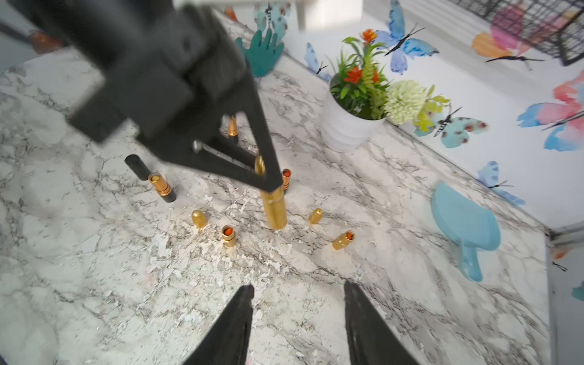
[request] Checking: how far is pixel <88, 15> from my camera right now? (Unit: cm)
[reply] Depth: 7.5 cm.
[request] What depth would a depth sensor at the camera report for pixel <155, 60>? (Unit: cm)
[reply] Depth: 7.9 cm.
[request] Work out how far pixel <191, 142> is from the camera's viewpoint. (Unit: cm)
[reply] 10.3 cm from the camera.
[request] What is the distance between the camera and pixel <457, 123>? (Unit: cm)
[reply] About 48.6 cm from the camera.
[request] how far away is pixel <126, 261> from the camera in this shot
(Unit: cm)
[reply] It's roughly 29.0 cm from the lens.
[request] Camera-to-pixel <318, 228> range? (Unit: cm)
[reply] Pixel <318, 228> sits about 36.9 cm away.
